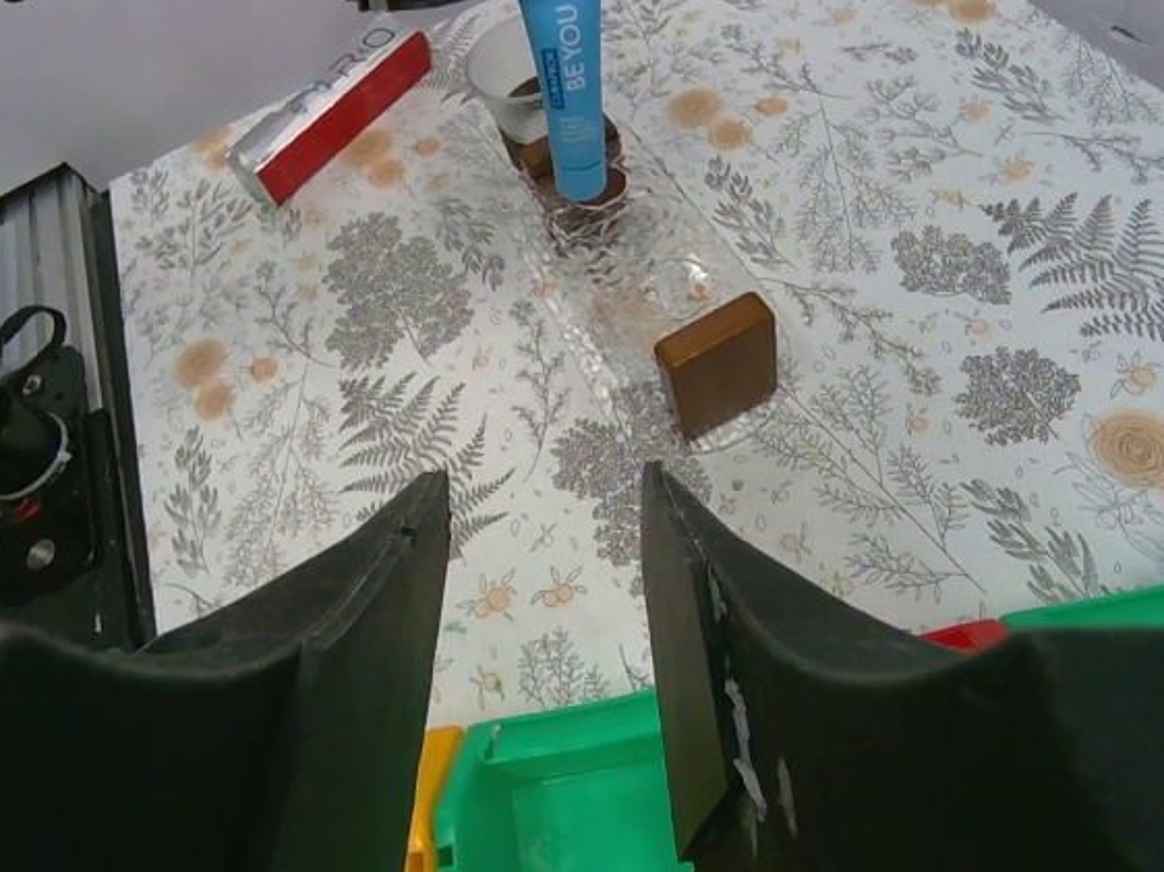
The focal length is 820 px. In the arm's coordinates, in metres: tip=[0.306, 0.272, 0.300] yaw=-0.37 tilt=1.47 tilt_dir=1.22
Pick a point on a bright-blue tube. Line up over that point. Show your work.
Bright-blue tube: pixel (568, 40)
Going straight down, the gripper lands at: (685, 754)
Offset right in the image ≈ -0.011 m
Offset up in the image ≈ 0.281 m
Image right, in the arm's axes = (cos(yaw), sin(yaw)) = (cos(-0.37), sin(-0.37)) = (0.932, -0.362)
Image up, in the arm's axes = (-sin(yaw), cos(yaw)) = (0.362, 0.932)
Move = offset right × image right + offset up × image up = -0.011 × (0.932, -0.362) + 0.281 × (0.362, 0.932) = (0.091, 0.266) m
Goal = tip + move = (0.306, 0.272) + (0.091, 0.266) = (0.397, 0.538) m
Length of the move = √(0.091² + 0.266²) = 0.281 m
Lined up already (within 0.02 m)? 0.281 ≥ 0.02, so no
